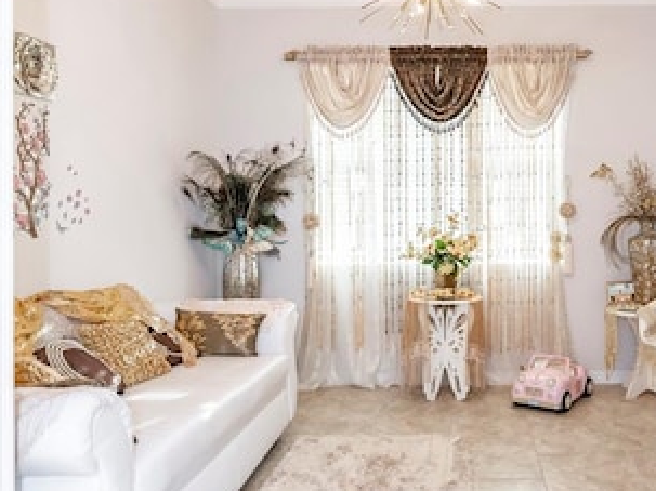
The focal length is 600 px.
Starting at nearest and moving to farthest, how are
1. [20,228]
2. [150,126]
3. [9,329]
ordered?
[9,329]
[20,228]
[150,126]

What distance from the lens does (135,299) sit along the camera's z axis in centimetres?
335

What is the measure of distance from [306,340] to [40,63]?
8.05 ft

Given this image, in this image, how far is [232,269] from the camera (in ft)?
14.3

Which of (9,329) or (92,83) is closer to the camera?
(9,329)

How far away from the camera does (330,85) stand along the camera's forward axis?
4545mm

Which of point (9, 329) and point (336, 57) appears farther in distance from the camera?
point (336, 57)

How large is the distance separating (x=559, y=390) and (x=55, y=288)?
2.82m

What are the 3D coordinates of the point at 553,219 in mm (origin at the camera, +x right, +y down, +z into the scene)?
(1677, -195, 4222)

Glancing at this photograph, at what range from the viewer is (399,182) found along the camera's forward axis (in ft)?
14.6

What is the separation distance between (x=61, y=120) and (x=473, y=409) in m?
2.77

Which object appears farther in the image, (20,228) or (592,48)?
(592,48)

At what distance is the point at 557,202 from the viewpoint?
166 inches

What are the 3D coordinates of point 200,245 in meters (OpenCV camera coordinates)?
(-0.85, 0.00, 4.63)

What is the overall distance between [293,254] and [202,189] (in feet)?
2.59

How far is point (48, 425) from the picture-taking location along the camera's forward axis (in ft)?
5.89

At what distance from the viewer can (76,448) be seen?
5.84 feet

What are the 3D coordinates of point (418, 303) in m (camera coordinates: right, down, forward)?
(0.64, 0.40, 4.04)

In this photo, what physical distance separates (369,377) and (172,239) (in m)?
1.66

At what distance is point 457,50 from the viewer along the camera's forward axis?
428 cm

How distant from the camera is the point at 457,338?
3.97 meters

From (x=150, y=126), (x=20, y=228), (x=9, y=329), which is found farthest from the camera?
(x=150, y=126)

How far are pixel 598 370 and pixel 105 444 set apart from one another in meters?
3.53
